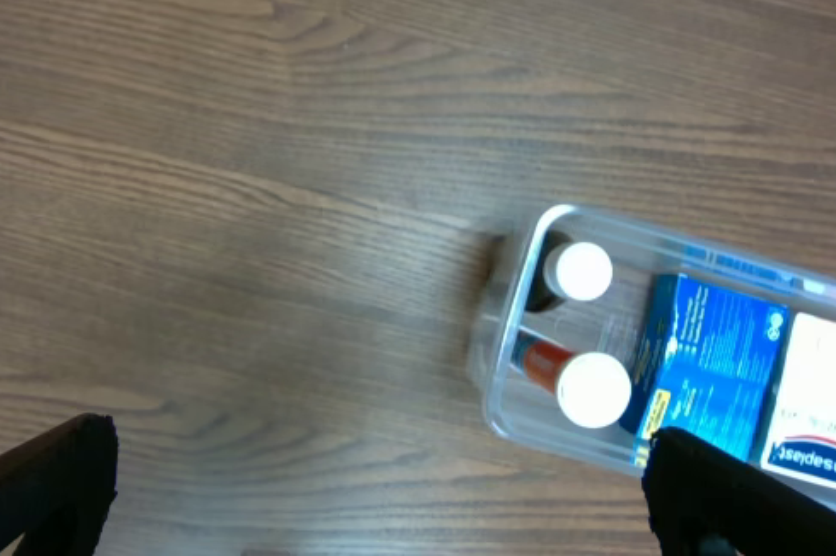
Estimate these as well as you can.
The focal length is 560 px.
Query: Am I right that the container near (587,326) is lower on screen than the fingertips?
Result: No.
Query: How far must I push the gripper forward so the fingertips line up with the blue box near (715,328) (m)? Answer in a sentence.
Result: I'd say 0.238m.
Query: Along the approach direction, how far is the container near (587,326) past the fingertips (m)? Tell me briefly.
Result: Around 0.264m to go.
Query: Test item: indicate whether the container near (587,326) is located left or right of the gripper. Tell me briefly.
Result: Right, judging by the image.
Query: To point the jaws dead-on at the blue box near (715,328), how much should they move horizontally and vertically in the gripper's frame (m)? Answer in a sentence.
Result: Move 0.226m to the right and 0.137m down.
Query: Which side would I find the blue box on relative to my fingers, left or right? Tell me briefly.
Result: Looks like right.
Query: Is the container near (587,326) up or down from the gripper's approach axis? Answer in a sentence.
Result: You'd move down.
